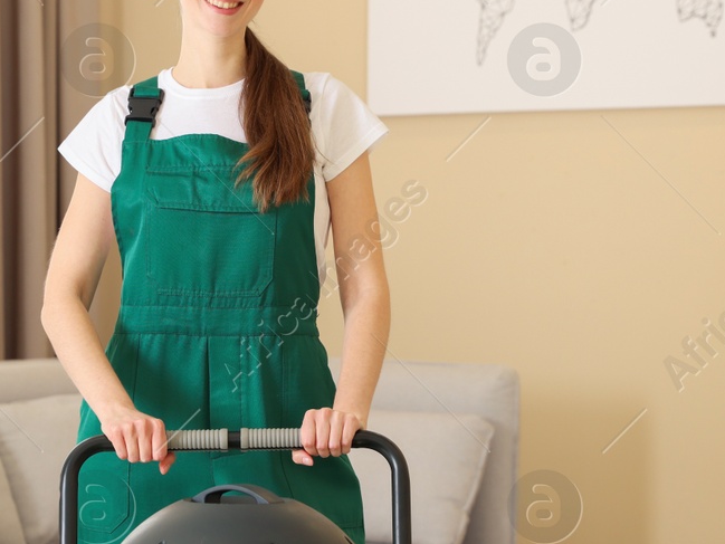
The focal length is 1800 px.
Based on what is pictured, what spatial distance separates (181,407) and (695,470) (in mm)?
3008

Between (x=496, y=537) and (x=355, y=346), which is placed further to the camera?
(x=496, y=537)

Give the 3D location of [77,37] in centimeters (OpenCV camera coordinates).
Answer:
(-81, -67, 512)

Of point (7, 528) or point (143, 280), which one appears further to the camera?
point (7, 528)

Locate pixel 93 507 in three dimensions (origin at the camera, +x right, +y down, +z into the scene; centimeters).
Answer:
(-25, 22, 169)

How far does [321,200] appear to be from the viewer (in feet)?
6.13

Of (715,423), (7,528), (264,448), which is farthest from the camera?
(715,423)

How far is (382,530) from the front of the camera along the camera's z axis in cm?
387

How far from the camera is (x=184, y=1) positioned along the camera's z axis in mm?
1847

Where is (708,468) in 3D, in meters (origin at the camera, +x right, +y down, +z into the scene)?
(0.87, 0.49, 4.53)

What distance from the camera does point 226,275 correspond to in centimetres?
176

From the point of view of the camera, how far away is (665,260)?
15.0 feet

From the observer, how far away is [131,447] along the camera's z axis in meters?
1.52

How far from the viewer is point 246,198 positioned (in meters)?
1.77

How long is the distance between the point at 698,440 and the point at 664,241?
0.51 m

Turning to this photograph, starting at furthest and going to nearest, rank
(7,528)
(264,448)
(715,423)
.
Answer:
(715,423), (7,528), (264,448)

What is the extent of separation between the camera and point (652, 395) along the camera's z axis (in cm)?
459

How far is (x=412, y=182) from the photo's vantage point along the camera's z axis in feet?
16.1

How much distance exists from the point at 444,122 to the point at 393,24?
306 millimetres

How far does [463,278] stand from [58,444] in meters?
1.32

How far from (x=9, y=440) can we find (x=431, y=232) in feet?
4.66

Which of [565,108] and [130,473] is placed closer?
[130,473]

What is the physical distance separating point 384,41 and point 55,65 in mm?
952
